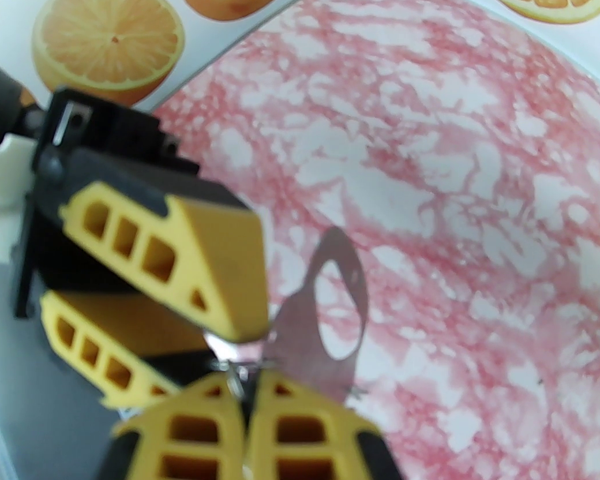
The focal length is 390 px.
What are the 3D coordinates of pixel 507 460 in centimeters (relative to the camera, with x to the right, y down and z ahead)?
(22.7, 23.6, 29.8)

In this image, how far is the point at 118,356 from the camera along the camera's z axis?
9.8 centimetres

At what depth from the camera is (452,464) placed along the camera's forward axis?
319 mm

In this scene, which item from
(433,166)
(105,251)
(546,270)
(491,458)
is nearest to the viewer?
(105,251)

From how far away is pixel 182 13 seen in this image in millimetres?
616

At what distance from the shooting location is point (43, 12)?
1.453 ft

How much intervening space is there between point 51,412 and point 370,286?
0.525 meters

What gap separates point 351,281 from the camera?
1.400ft

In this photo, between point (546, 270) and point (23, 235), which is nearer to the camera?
point (23, 235)

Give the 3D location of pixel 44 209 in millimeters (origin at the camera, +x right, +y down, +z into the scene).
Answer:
(-81, -8, 103)

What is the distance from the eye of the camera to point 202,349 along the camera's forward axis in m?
0.114

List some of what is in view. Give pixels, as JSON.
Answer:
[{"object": "keyring", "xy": [293, 332]}]

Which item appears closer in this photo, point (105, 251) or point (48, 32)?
point (105, 251)

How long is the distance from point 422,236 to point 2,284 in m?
0.778

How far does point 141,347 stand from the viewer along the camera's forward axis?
102 mm

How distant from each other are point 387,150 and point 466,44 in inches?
9.59

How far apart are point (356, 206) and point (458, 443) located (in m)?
0.304

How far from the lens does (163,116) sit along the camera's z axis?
2.064 feet
